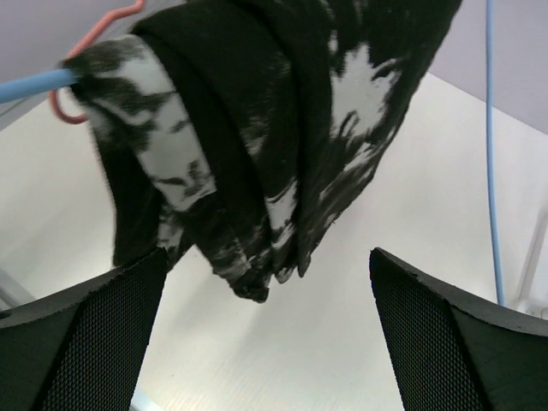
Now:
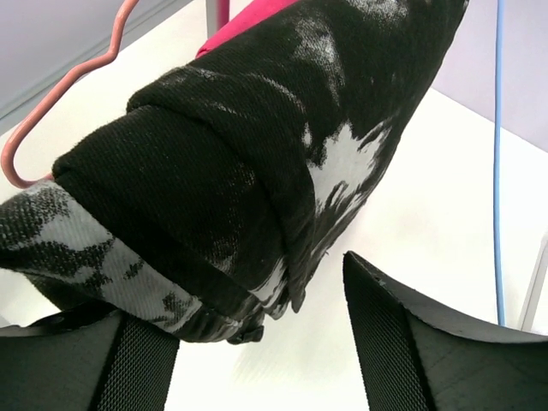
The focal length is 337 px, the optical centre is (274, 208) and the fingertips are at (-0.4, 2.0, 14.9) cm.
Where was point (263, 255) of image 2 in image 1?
[284, 154]
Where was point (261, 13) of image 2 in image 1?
out of view
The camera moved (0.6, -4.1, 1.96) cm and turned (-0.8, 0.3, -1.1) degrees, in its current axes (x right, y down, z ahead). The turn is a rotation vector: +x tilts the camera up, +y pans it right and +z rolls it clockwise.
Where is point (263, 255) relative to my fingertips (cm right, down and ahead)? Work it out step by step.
Same point in image 1: (284, 154)
Lens distortion: small
Corrected for the turn = (284, 154) rotated by (0.8, -0.3, 1.1) degrees = (283, 149)
Parallax in y = 149 - 255 = -106 px
Pixels from centre = 149 - 208 = -59 px
Depth = (focal length * move down - pixels from centre * move ahead) / parallax = (337 * (-4.1) - (-59) * 1.96) / (-106) = (-1381.7 - (-115.64)) / (-106) = -1266.06 / (-106) = 11.9 cm
Right of the camera = (x - centre x) * depth / focal length = (263 - 274) * 11.9 / 337 = -0.4 cm
Down from the camera = (y - centre y) * depth / focal length = (255 - 208) * 11.9 / 337 = 1.7 cm
From the fingertips = (right, down, depth) - fingertips = (-0.4, 1.7, 11.9) - (-0.4, 2.0, 14.9) = (0.0, -0.3, -3.0) cm
Between the fingers? no
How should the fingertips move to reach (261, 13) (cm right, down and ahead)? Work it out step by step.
Same point in image 1: out of view, so can't triangulate
Estimated depth: about 27.5 cm
Right of the camera: about -1.0 cm
Down from the camera: about -16.1 cm
From the fingertips = (right, down, depth) - fingertips = (-1.0, -16.1, 27.5) - (-0.4, 2.0, 14.9) = (-0.6, -18.1, 12.6) cm
Between the fingers? no
